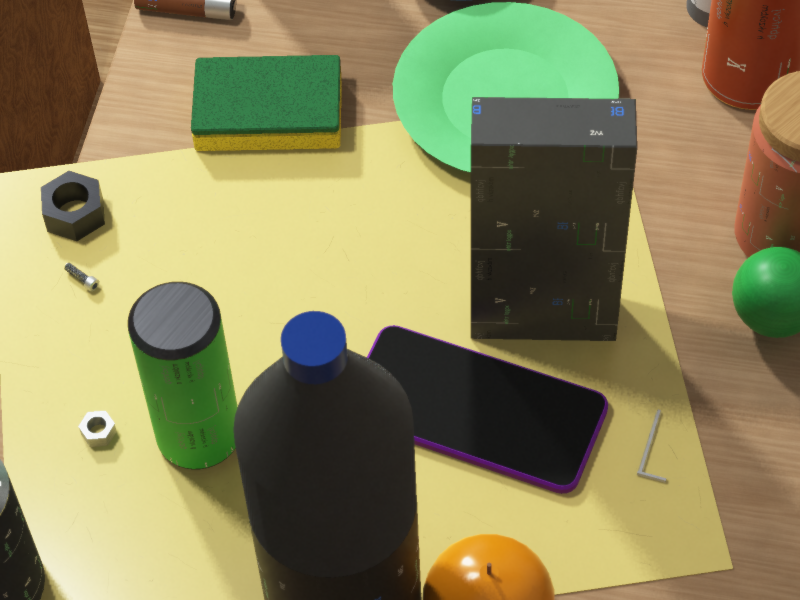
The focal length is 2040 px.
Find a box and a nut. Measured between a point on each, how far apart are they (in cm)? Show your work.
Box: at (550, 216), depth ≈ 118.6 cm
Nut: at (94, 421), depth ≈ 126.6 cm
Gap across the image ≈ 30.3 cm
Depth gap = 126.6 - 118.6 = 8.0 cm
Total distance = √(gap across the image² + depth gap²) = √(30.3² + 8.0²) = 31.3 cm
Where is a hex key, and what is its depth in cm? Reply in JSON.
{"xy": [647, 450], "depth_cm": 124.6}
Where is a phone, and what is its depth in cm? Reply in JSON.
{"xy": [493, 409], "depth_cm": 125.9}
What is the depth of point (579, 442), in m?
1.25
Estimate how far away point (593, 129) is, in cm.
113.6
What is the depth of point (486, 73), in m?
1.42
